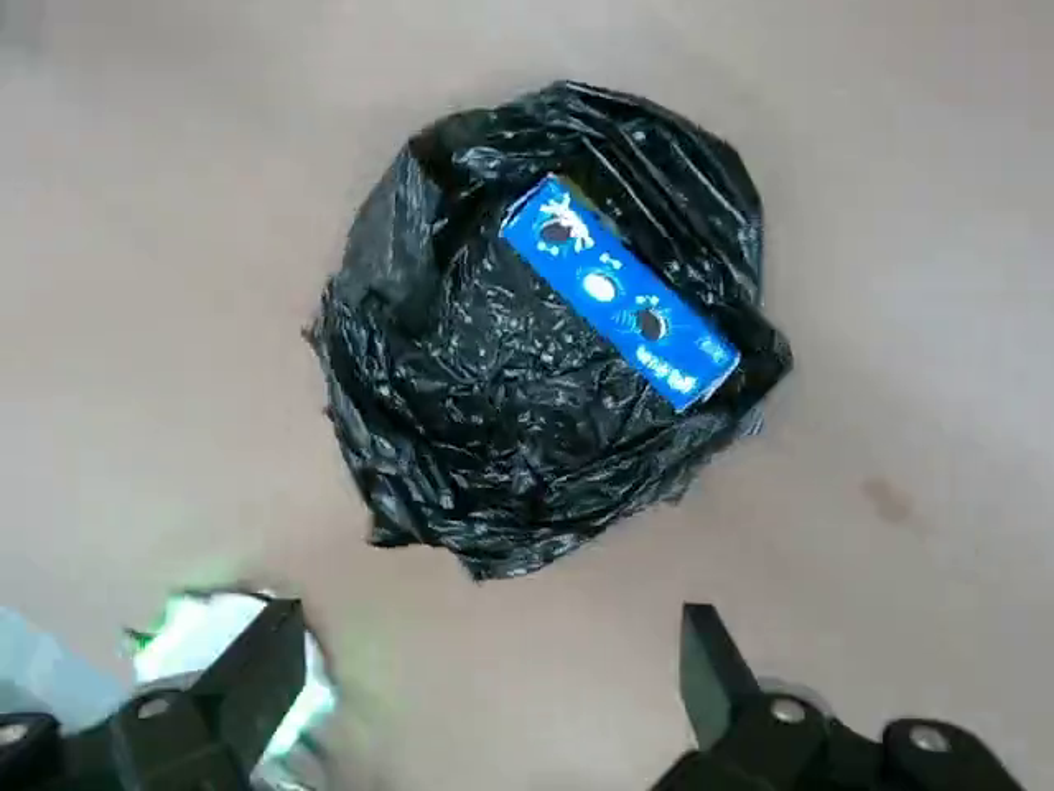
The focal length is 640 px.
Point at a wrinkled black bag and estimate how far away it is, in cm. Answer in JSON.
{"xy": [499, 435], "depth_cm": 53.3}
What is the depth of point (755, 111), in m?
0.423
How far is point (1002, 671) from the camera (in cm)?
54.0
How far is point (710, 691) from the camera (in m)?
0.114
